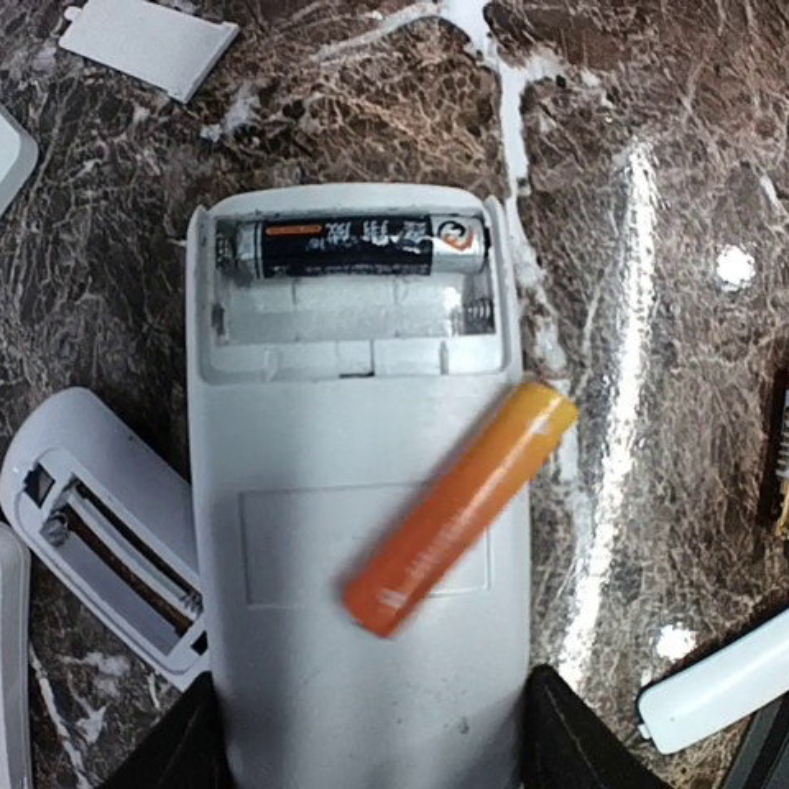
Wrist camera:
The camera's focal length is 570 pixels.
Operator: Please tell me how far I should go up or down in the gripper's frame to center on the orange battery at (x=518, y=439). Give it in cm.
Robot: up 4.9
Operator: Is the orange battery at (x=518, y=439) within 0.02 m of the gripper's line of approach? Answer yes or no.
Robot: no
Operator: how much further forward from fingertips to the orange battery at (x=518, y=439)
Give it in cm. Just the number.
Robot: 0.7
